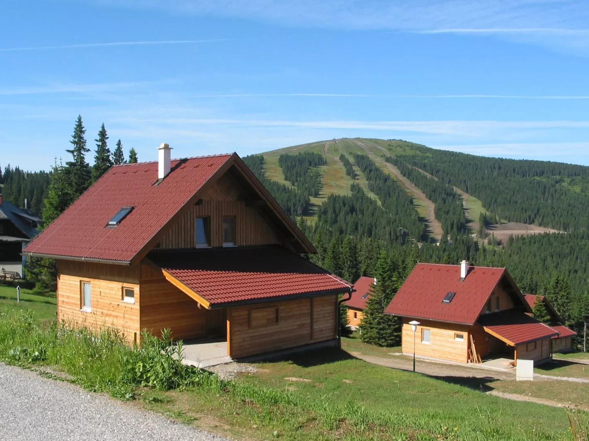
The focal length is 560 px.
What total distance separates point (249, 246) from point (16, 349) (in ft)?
29.1

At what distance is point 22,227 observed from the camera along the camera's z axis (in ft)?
201

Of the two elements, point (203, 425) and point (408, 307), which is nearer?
point (203, 425)

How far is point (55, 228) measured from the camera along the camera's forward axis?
20.3m

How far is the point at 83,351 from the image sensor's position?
1127 centimetres

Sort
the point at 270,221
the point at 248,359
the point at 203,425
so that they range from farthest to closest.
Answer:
the point at 270,221
the point at 248,359
the point at 203,425

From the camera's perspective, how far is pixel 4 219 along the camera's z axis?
188 feet

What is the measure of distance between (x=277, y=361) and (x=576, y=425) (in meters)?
9.24

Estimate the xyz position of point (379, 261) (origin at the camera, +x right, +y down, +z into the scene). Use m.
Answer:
(8.08, 3.97, 53.35)

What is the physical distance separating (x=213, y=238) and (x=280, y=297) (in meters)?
3.38

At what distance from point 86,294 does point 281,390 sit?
9914 mm

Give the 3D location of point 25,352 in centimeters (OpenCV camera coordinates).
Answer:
(-605, 297, 1236)

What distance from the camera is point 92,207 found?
66.9ft

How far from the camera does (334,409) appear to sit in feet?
29.3

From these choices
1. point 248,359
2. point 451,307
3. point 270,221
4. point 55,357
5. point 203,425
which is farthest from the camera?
point 451,307

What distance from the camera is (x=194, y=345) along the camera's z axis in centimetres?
1702

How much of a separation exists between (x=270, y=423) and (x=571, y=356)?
164 feet

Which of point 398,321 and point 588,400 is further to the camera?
point 398,321

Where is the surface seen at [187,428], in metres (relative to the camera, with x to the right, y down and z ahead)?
(-1.55, 3.01, 8.02)

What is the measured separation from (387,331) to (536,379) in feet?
57.2

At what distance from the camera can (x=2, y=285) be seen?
44.9 metres

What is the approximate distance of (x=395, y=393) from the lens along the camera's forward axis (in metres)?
14.0

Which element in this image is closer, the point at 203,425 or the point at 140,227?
the point at 203,425
